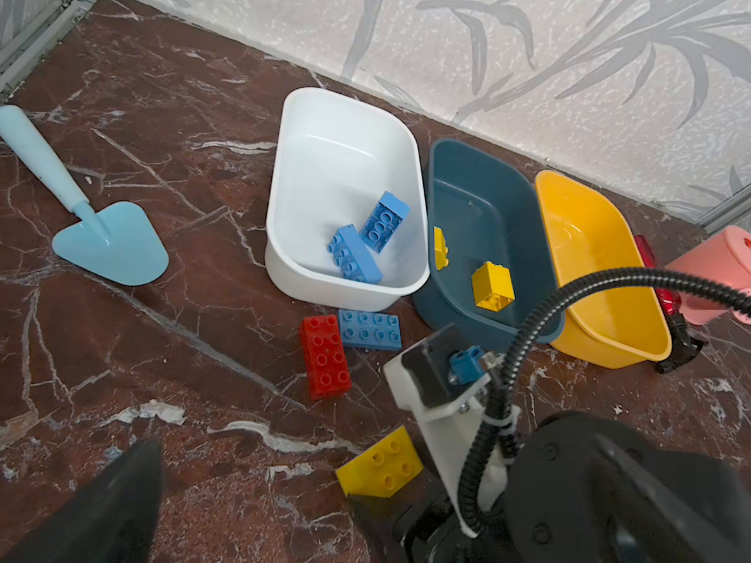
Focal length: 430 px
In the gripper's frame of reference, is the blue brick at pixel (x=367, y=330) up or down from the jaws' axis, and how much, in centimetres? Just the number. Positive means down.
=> 18
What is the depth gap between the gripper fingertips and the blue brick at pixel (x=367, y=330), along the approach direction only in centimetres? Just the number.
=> 26
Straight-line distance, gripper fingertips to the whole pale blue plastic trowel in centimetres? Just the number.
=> 35
